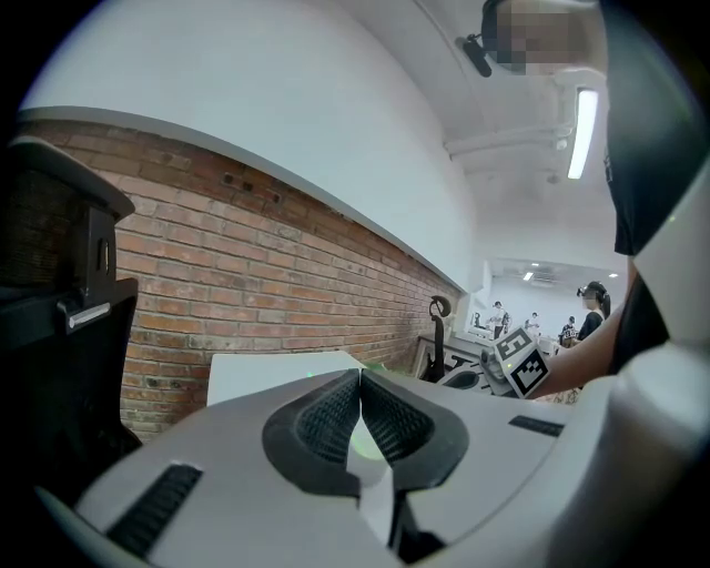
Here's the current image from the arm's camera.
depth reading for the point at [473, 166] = 1.83 meters.
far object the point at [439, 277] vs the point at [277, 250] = The point at [439, 277].
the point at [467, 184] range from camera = 2.12 meters.
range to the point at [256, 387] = 0.40 meters.
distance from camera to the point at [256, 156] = 0.40 meters.
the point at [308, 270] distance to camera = 0.72 meters.
